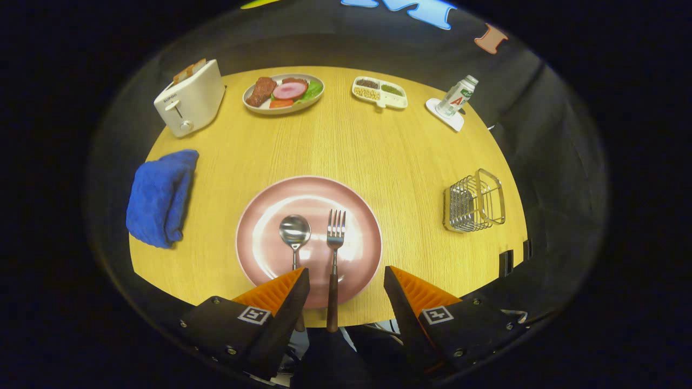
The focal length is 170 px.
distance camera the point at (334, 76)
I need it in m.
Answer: 0.422 meters
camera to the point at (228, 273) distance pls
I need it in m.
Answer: 0.187 meters
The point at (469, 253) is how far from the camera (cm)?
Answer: 28.1 centimeters
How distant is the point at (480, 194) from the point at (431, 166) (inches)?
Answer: 5.9 inches
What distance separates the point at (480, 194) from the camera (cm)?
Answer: 21.3 centimeters
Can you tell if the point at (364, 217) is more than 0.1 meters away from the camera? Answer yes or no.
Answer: yes
